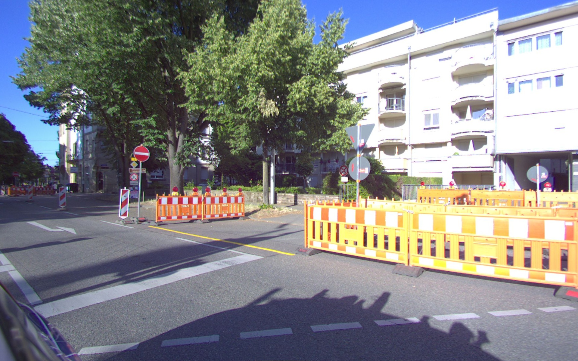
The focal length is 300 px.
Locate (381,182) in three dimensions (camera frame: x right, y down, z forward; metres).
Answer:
(5.83, 0.19, 18.09)

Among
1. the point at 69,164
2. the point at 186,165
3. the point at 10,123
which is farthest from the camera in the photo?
the point at 10,123

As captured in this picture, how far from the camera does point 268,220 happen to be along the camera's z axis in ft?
42.6

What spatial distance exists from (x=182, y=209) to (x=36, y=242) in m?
9.97

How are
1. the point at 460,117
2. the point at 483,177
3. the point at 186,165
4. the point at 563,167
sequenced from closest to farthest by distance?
1. the point at 186,165
2. the point at 460,117
3. the point at 483,177
4. the point at 563,167

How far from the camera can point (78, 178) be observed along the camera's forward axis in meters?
46.5

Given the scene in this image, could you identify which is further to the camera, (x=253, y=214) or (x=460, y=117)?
(x=460, y=117)

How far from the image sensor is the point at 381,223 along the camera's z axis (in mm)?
5557

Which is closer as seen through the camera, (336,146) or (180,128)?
(336,146)

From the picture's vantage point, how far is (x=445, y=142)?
82.3 feet

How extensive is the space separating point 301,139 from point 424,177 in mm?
13288

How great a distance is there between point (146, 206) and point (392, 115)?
72.4 feet

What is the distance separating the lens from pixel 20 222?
11.8 meters

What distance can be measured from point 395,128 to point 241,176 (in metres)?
18.4

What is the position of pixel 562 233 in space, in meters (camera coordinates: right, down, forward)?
(3.81, 0.71, 4.11)

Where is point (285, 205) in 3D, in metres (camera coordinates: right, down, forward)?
(0.04, 1.54, 18.29)

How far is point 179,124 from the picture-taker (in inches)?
833

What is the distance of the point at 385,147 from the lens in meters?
29.1

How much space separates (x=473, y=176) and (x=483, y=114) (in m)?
5.75

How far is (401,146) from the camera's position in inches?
1107

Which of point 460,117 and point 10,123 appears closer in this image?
point 460,117

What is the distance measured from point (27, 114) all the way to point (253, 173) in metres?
23.0

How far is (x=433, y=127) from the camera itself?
25.5 m
